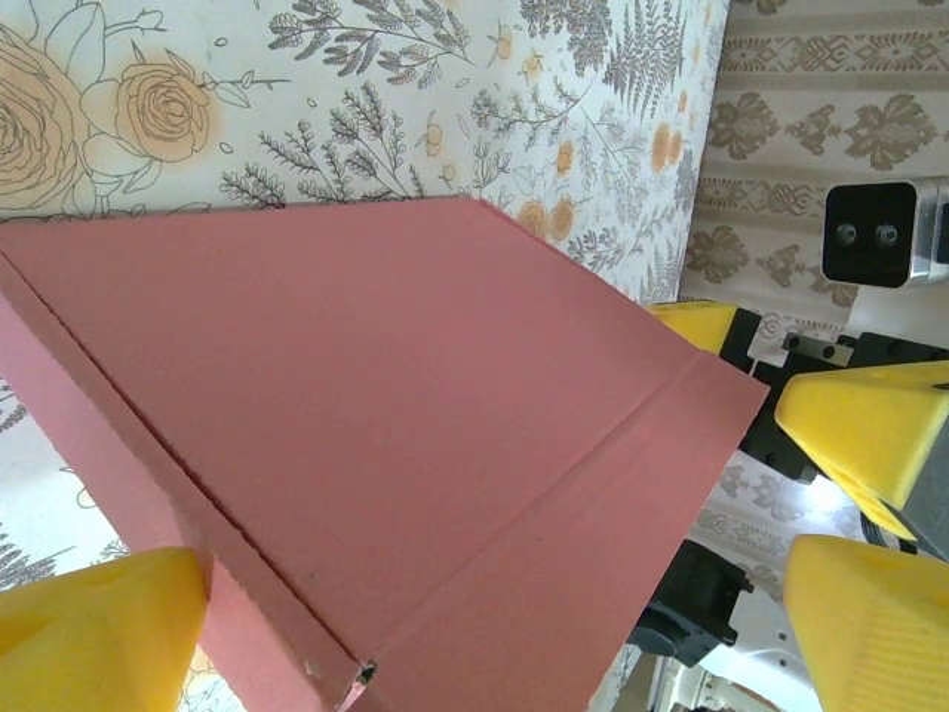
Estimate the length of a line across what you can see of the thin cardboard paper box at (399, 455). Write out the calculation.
True size ≈ 16.5 cm
Endpoints: (63, 455), (728, 455)
Size in pixels = 728 - 63 = 665 px
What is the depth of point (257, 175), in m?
0.19
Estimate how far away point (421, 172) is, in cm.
25.7
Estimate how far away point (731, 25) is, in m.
0.60
